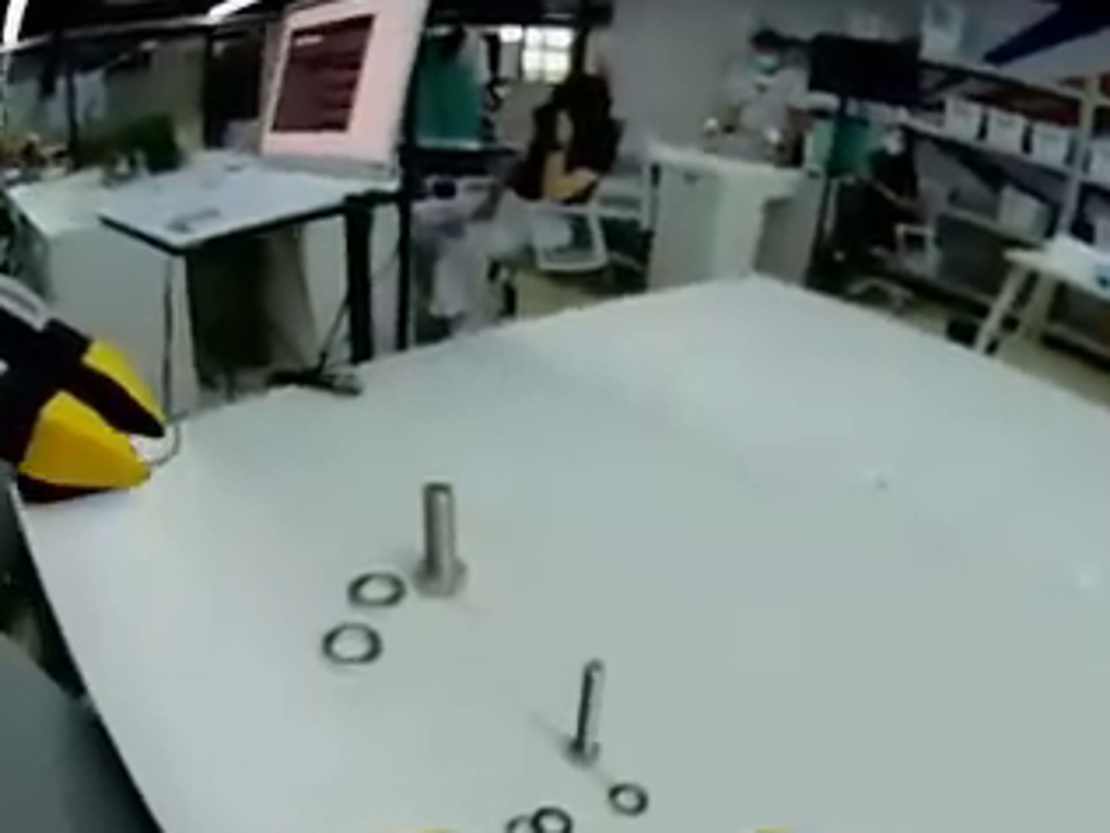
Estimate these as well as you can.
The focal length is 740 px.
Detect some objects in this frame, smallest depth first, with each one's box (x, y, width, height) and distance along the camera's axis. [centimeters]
metal bolt: [567, 662, 39, 101]; 34.2 cm
metal washer: [322, 623, 60, 45]; 40.0 cm
metal bolt: [417, 483, 49, 115]; 43.9 cm
metal washer: [347, 570, 63, 39]; 44.5 cm
white desk: [648, 144, 157, 146]; 343.0 cm
white storage bin: [1026, 119, 49, 45]; 386.0 cm
white storage bin: [998, 186, 52, 52]; 417.5 cm
white storage bin: [942, 94, 42, 46]; 422.2 cm

